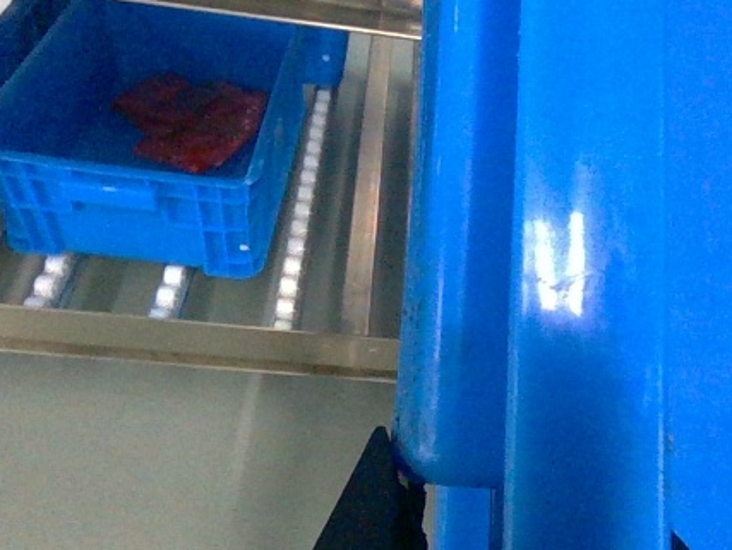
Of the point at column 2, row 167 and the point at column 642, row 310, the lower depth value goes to the point at column 642, row 310.
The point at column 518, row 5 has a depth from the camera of seven centimetres.
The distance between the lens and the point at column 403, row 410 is eight centimetres.
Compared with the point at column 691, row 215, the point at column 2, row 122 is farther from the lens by sixty-two centimetres.
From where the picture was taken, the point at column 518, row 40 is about seven centimetres away.
